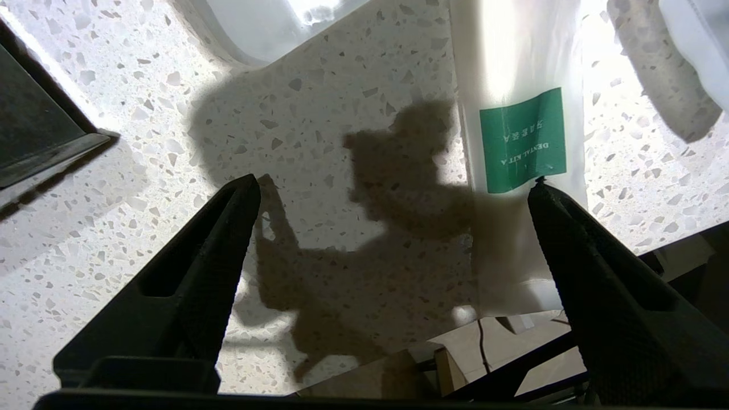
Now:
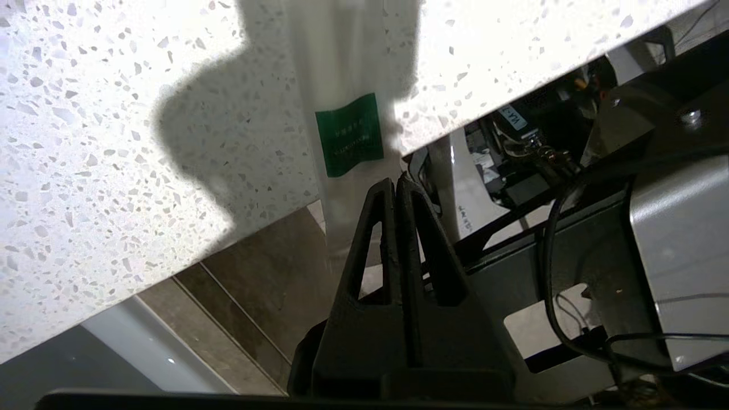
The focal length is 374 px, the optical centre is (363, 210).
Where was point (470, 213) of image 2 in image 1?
hidden
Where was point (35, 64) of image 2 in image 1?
[99, 263]
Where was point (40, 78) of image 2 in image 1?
[103, 274]
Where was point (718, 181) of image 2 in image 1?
out of view
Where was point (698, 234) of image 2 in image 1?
out of view
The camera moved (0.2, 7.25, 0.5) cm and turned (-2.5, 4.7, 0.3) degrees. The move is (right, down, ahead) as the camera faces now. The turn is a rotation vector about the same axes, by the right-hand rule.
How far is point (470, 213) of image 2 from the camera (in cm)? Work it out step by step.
Same point in image 1: hidden, so can't triangulate
Depth: about 92.3 cm
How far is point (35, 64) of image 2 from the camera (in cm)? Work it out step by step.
Same point in image 1: (99, 263)
Lens distortion: small
Without the rotation = (99, 263) rotated by (2.5, -4.7, -0.3) degrees = (52, 251)
Disparity in y = 251 - 64 = 187 px
Pixels from centre = 251 - 210 = 41 px
Depth = (focal length * move down - pixels from centre * move ahead) / disparity = (374 * 7.25 - 41 * 0.5) / 187 = (2711.5 - 20.5) / 187 = 2691 / 187 = 14.4 cm
